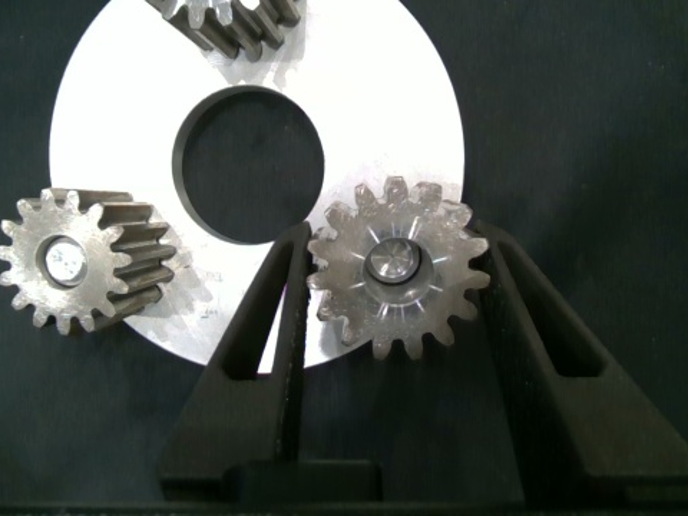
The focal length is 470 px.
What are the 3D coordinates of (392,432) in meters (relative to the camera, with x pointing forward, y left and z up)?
(0.161, -0.017, -0.061)

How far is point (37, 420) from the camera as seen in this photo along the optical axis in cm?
17.8

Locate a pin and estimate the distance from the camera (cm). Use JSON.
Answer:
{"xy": [390, 264], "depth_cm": 10.9}

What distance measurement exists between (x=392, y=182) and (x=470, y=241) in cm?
2.2

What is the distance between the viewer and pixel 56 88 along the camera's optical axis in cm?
16.1

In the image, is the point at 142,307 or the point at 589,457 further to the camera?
the point at 142,307

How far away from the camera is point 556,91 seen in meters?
0.142

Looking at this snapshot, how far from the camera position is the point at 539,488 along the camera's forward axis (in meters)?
0.079

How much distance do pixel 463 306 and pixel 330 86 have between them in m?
0.078

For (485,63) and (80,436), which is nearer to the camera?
(485,63)

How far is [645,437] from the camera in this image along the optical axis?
6.6 centimetres

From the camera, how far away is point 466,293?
10.9cm

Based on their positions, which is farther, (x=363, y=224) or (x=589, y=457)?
(x=363, y=224)

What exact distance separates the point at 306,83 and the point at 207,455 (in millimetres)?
110

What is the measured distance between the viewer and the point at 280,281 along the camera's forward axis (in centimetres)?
10.5

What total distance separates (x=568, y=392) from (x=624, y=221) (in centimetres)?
9.3

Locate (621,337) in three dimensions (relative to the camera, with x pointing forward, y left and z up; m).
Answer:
(0.147, -0.088, -0.025)

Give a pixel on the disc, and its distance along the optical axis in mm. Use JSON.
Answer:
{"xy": [356, 86], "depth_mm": 139}

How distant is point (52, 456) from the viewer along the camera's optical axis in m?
0.179
